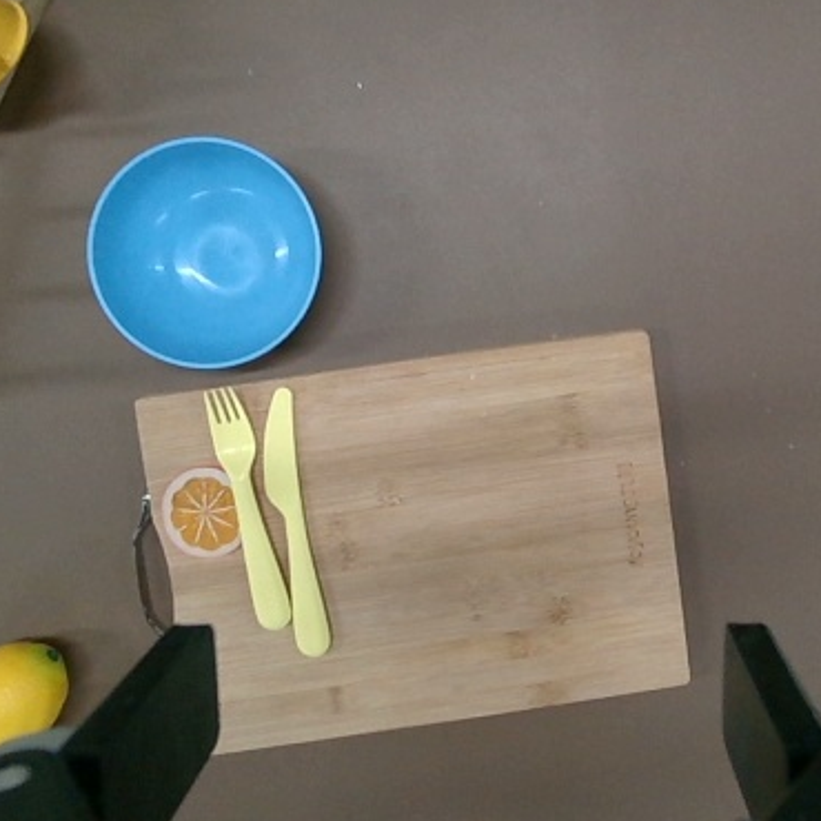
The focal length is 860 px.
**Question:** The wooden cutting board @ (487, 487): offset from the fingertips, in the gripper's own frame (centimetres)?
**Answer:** 1.6 to the left; 8.0 down; 38.2 forward

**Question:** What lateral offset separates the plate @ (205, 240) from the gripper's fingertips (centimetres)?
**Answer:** 19.1 to the left

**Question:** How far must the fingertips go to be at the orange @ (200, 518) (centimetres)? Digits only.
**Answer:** 42.9

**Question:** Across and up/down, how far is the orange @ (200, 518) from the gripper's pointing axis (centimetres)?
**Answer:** 19.6 to the left; 9.7 down

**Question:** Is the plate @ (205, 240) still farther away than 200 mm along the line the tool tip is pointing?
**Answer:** yes

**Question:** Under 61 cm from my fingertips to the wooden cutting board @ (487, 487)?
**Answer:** yes

